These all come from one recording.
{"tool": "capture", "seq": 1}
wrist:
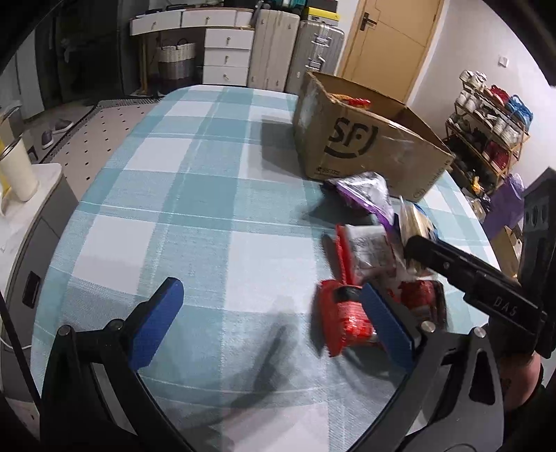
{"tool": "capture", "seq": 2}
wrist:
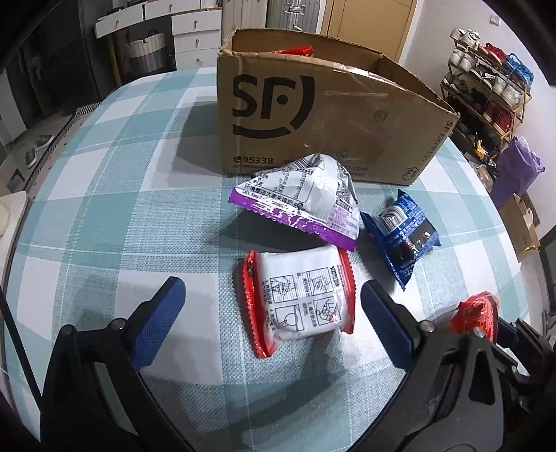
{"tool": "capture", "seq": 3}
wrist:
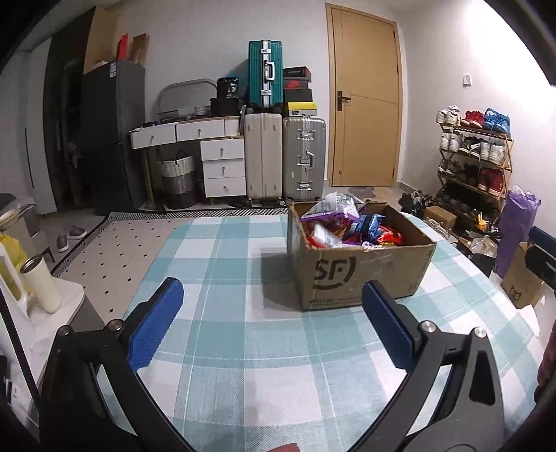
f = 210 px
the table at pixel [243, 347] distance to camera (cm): 22.5
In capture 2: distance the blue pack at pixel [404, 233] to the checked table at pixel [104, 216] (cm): 24.0
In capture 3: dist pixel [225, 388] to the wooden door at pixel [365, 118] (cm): 250.5
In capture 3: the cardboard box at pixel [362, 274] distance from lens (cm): 24.6
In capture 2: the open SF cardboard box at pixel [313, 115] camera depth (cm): 12.7
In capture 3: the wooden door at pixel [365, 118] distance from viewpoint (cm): 201.5
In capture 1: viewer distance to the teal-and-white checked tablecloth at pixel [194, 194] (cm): 21.2
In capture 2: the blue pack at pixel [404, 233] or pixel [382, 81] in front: pixel [382, 81]
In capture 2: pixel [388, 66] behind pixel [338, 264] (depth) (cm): 6.8
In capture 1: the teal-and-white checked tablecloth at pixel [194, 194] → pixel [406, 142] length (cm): 23.9
